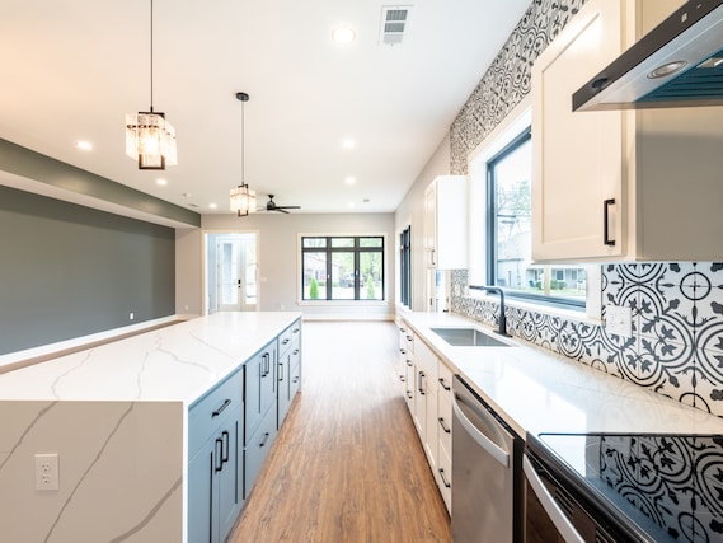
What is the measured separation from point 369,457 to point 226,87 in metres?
3.33

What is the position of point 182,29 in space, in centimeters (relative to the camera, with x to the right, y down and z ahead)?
(-122, -164, 214)

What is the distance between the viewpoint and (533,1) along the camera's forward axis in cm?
200

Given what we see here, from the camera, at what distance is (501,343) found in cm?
211

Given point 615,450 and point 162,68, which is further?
point 162,68

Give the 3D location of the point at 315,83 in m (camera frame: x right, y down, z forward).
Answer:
(-0.41, -1.66, 2.81)

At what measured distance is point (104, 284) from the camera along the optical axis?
6.20m

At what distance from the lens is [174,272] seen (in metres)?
8.64

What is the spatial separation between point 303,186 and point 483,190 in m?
4.12

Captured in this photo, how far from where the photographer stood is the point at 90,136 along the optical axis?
3.79 m

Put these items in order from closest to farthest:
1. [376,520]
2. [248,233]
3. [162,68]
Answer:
[376,520], [162,68], [248,233]

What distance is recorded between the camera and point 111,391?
1.18 meters

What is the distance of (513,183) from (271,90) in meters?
2.28

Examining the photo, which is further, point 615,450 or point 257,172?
point 257,172

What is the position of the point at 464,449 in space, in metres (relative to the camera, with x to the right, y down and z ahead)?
(0.43, 0.74, 1.35)

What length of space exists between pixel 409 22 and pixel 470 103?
45.8 inches

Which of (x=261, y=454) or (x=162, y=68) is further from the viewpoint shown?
(x=162, y=68)

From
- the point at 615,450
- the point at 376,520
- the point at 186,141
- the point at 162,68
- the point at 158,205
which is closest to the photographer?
the point at 615,450

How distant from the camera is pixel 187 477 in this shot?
114 cm

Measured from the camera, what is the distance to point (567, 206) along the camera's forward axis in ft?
3.79

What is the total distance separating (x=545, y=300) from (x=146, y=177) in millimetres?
6270

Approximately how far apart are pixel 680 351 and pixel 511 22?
7.20 feet

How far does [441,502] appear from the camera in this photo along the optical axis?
1.93 m
